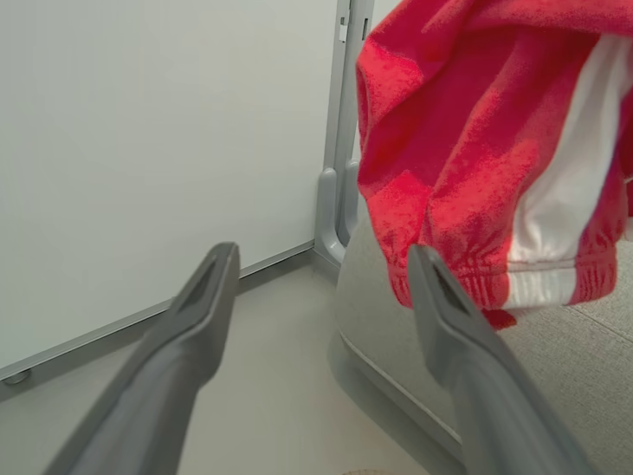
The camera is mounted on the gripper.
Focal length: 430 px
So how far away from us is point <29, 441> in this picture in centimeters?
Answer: 55.5 centimeters
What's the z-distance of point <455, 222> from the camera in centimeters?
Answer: 14.0 centimeters
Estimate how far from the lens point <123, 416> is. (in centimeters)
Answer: 6.1 centimeters
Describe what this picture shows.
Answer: A red piece of clothing with a white stripe hangs over a grey upholstered surface next to a pale panel, with two grey gripper fingers in the foreground.
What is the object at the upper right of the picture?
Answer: It is a red garment with a white stripe and a ribbed edge.
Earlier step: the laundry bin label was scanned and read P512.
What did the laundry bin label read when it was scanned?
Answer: The laundry bin label read P512.
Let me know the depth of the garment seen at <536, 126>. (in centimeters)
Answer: 13.0 centimeters
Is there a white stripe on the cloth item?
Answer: Yes, there is.
